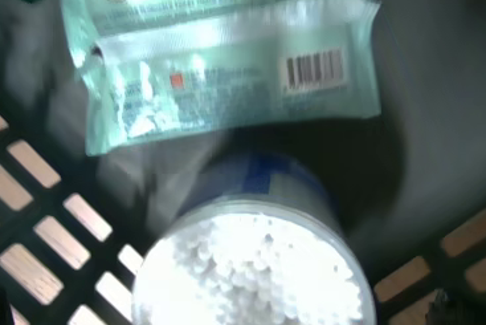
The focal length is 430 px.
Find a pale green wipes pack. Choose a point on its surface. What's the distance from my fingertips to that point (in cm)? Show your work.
Where the fingertips would meet: pixel (211, 310), depth ≈ 9.5 cm
Pale green wipes pack: pixel (219, 29), depth ≈ 17.3 cm
Forward = object depth − fingertip depth = 17.3 − 9.5 = 7.8 cm
Right of the fingertips ≈ 0.2 cm
Down from the fingertips ≈ -8.5 cm
Total distance = √(forward² + right² + down²) = √(7.8² + 0.2² + (-8.5)²) = 11.5 cm
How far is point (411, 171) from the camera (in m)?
0.193
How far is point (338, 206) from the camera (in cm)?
20.2
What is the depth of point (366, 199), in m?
0.199
